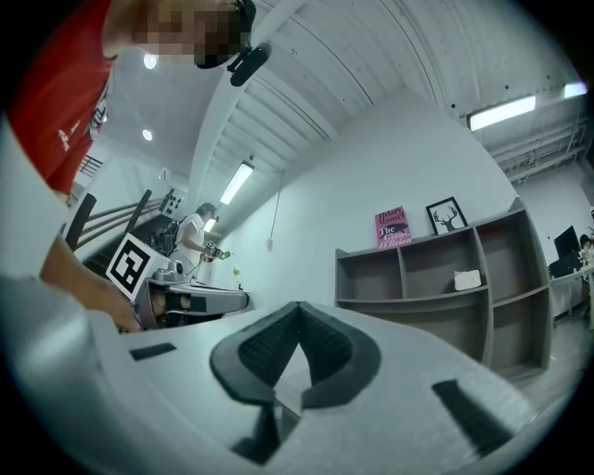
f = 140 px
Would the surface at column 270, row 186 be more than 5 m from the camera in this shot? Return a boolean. False
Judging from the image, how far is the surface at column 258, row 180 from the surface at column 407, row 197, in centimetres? 255.9 cm.
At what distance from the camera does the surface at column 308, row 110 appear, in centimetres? 121.2 cm.
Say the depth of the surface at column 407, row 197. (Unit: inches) 25.7 in.
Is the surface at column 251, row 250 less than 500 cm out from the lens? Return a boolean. True
